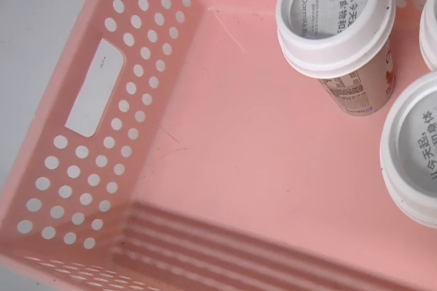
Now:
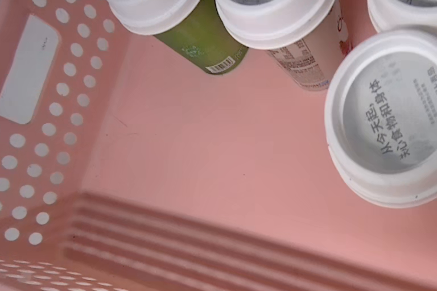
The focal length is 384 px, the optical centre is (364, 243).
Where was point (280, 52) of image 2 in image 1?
[334, 81]
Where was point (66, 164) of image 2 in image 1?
[121, 175]
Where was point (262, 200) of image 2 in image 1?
[304, 216]
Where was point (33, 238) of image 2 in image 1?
[88, 243]
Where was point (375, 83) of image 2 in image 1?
[428, 114]
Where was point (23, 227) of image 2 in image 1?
[80, 232]
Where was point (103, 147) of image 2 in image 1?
[154, 160]
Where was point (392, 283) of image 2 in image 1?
out of view
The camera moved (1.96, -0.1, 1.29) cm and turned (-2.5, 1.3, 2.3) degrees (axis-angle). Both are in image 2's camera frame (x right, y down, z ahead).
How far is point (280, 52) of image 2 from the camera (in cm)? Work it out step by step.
Match in image 1: (334, 81)
Lens distortion: small, but non-square pixels can throw off triangulation
Depth ≈ 21.9 cm
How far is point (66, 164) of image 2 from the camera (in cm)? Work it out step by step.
Match in image 1: (121, 175)
Lens distortion: small, but non-square pixels can throw off triangulation
Depth ≈ 29.1 cm
